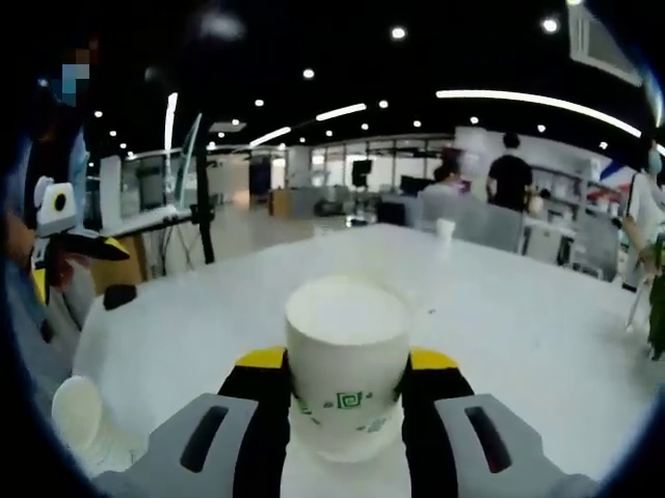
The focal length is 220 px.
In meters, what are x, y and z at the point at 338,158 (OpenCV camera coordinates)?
(-0.143, -2.567, 5.673)

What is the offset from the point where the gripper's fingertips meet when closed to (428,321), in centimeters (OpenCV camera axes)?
(12.6, 5.7, 19.7)

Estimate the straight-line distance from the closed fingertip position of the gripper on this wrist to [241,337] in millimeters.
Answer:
224

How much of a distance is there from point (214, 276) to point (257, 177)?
235.21 inches

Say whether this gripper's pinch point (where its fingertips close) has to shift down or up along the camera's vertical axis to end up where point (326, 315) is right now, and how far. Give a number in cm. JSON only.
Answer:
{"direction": "up", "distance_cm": 3.1}

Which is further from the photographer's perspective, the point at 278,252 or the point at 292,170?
the point at 292,170

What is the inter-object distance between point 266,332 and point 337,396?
9.84 inches

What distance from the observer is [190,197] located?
4.736 m

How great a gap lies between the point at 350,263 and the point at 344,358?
1.642 ft

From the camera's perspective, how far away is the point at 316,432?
0.083 m

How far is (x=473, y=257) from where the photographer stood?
2.078 ft

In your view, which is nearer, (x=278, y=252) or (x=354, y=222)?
(x=278, y=252)

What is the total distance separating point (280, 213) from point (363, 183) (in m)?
2.226

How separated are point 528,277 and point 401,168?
5.519 meters

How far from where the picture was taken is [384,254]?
25.17 inches

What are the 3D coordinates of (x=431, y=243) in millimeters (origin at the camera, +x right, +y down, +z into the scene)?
(332, -31, 785)

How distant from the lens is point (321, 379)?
72 millimetres

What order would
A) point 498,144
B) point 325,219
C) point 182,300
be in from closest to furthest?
point 182,300, point 498,144, point 325,219

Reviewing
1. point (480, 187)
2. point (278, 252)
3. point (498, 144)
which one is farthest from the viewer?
point (498, 144)

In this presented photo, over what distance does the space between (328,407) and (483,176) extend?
3164 mm

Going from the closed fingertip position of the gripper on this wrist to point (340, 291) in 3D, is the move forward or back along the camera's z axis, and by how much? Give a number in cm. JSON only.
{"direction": "back", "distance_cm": 3.1}

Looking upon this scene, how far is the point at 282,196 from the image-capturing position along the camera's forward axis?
17.075ft

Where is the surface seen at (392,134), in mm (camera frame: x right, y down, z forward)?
(1298, -3126, 5177)

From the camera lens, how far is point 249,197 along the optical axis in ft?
18.751

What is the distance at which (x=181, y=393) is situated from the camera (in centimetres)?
15.6

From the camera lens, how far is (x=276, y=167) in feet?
18.455
